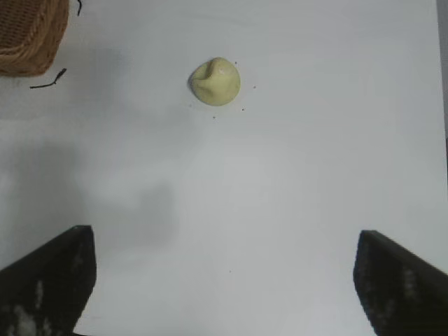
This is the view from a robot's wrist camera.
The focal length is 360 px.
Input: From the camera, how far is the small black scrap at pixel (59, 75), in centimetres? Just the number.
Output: 45
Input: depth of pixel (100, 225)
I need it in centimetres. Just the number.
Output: 39
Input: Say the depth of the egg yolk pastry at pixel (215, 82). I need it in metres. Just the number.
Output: 0.42
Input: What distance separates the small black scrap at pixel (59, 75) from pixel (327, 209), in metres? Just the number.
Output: 0.36
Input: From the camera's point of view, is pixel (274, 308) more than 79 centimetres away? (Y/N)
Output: N
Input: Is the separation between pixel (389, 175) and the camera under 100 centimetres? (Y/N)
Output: Y
